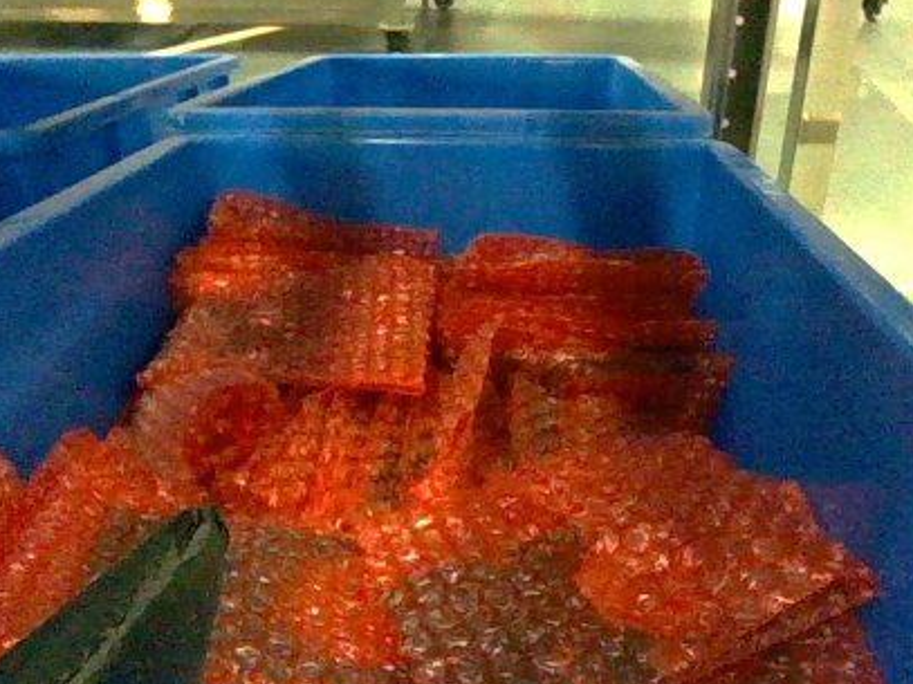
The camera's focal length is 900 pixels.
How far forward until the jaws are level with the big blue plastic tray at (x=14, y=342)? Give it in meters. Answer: Looks like 0.228 meters.
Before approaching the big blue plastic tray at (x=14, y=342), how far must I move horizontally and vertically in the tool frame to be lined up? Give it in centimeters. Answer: It's 20.6 centimeters to the left and 11.4 centimeters down in the gripper's frame.
